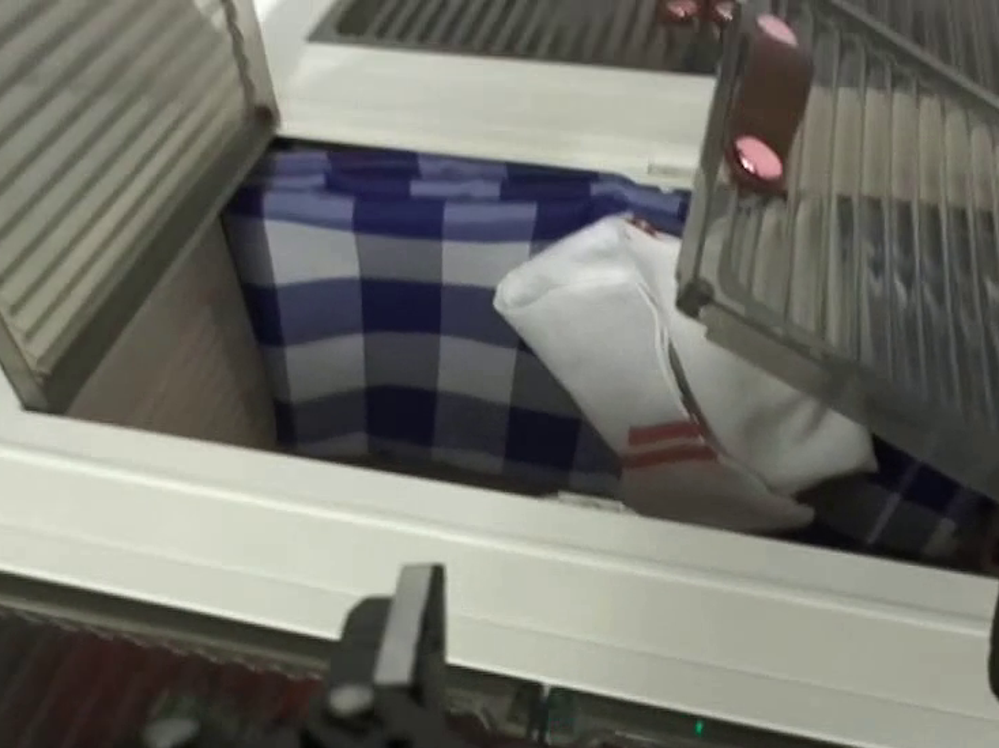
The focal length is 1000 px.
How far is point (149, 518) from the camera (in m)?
0.305
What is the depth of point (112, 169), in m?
0.371
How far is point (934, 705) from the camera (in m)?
0.256
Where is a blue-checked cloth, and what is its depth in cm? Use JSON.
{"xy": [384, 235], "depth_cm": 48.4}
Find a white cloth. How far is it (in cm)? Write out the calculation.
Pixel: (728, 439)
Edge pixels: (537, 257), (802, 524)
Apparent size = sqrt((802 - 537)^2 + (524 - 257)^2) = 376 px
Real size ≈ 18.1 cm
Depth = focal length * real size / apparent size = 1000 * 18.1 / 376 = 48.1 cm
